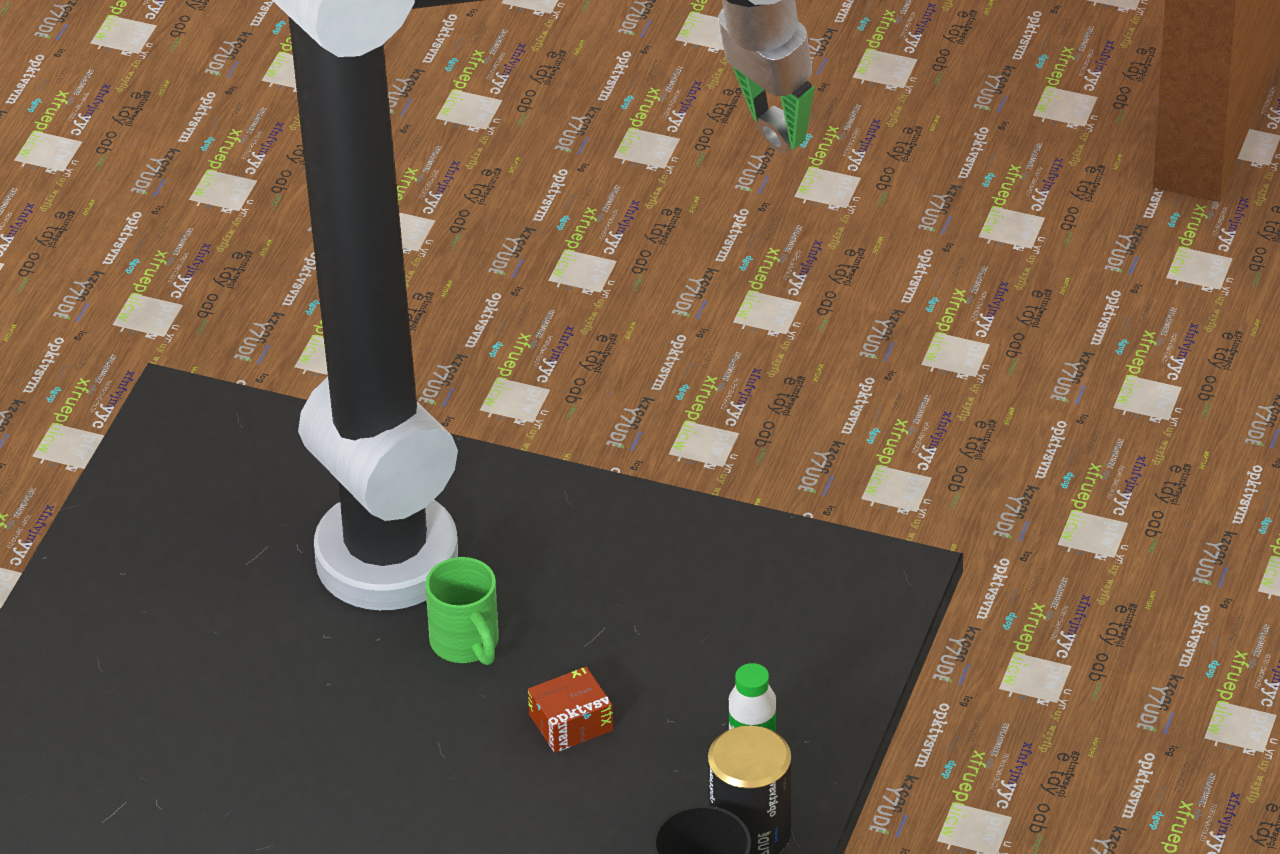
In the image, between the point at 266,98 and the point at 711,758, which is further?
the point at 266,98

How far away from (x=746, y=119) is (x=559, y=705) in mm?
2099

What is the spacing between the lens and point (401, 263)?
4.68m

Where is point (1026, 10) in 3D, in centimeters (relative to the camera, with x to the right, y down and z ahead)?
(51.3, -55.3, 690.9)

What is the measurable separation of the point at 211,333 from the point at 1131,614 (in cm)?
122.2

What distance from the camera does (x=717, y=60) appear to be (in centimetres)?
684.9

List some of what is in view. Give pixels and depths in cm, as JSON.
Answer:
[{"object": "nut", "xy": [774, 129], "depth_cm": 493.3}, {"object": "mug", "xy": [462, 610], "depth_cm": 482.3}]

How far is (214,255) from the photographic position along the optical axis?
6599 mm

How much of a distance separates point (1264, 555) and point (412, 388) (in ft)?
5.57

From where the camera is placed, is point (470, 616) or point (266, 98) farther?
point (266, 98)

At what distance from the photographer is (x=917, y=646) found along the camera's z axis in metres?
4.88

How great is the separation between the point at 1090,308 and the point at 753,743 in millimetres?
1955

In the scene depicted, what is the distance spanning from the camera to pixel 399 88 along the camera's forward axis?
6.82 meters

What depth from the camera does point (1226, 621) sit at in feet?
20.05

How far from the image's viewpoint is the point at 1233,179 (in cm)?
666.2

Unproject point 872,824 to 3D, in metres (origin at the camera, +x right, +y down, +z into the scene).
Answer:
(0.264, 0.451, 5.897)

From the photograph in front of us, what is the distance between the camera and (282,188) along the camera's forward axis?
668.7cm

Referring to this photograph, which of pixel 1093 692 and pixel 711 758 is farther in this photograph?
pixel 1093 692
